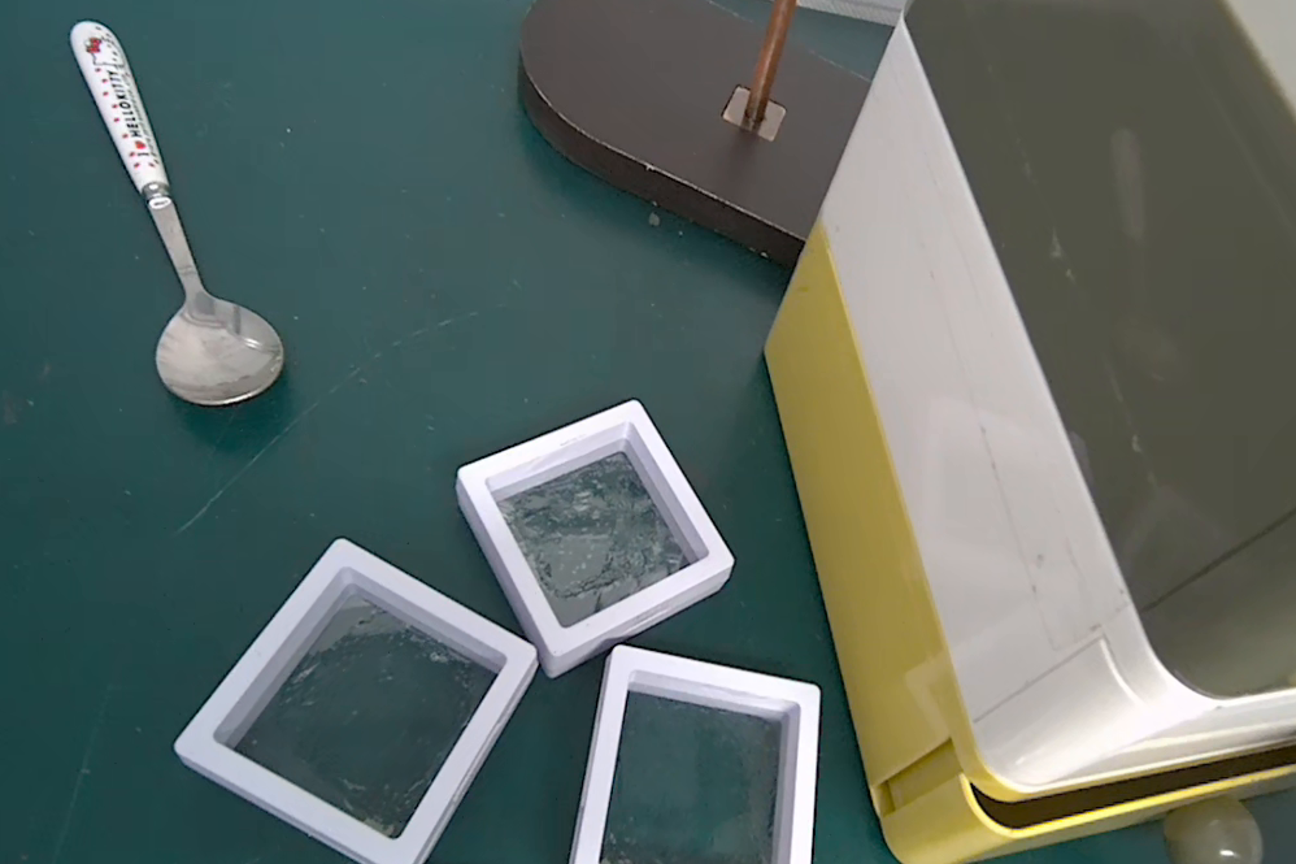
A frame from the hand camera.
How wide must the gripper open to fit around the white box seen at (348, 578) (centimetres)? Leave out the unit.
7.0
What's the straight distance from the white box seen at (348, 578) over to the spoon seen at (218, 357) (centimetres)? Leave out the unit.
8.4
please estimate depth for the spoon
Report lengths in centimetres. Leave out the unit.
28.0
